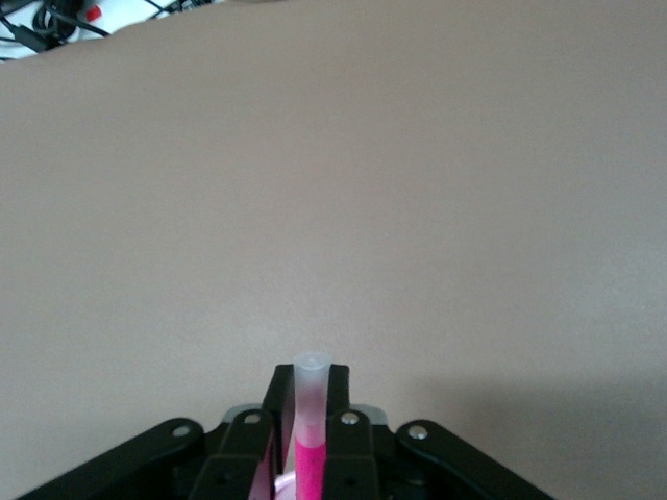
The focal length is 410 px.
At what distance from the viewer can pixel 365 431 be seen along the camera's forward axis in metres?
0.113

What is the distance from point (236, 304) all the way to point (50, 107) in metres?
0.340

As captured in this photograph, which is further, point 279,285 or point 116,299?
point 116,299

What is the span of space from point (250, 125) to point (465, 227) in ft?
0.723

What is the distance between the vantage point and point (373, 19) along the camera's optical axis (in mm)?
382

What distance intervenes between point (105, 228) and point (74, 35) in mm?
266

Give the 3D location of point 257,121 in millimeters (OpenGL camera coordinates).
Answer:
(-75, 127, -383)

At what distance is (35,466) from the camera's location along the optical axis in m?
0.343

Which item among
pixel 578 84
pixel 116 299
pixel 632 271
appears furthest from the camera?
pixel 116 299

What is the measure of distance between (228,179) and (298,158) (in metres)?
0.069

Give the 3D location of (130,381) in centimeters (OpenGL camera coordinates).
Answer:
(-17.7, -10.9, -34.4)

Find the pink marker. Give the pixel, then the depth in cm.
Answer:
[310, 443], 16.4 cm

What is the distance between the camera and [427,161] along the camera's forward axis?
332 mm

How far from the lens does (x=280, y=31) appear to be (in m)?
0.405

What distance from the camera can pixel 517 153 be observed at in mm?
317

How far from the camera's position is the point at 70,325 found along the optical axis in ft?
1.222

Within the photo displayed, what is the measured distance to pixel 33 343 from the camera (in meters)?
0.377

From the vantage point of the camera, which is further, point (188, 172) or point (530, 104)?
point (188, 172)
